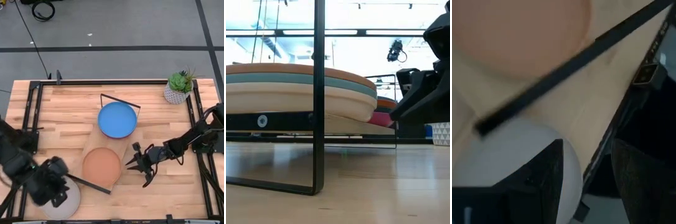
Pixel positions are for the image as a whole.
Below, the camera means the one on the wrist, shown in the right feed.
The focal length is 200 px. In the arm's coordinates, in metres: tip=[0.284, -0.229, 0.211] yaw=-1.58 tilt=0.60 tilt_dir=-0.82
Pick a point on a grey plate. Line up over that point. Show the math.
Grey plate: at (509, 165)
Spot straight below the gripper: (516, 132)
Gap right in the picture ≈ -0.010 m
Gap up in the picture ≈ -0.047 m
Picture right, in the arm's axes = (cos(yaw), sin(yaw)) = (cos(-1.58), sin(-1.58)) = (-0.009, -1.000)
Picture up, in the arm's axes = (-sin(yaw), cos(yaw)) = (1.000, -0.009)
Move = gap right * picture right + gap up * picture up = -0.010 * (-0.009, -1.000) + (-0.047) * (1.000, -0.009) = (-0.047, 0.010) m
Target = tip + move = (0.284, -0.229) + (-0.047, 0.010) = (0.237, -0.219) m
Distance to move = sqrt((-0.047)^2 + 0.010^2) = 0.048 m
Lined up before moving (within 0.02 m)? 0.048 >= 0.02, so no
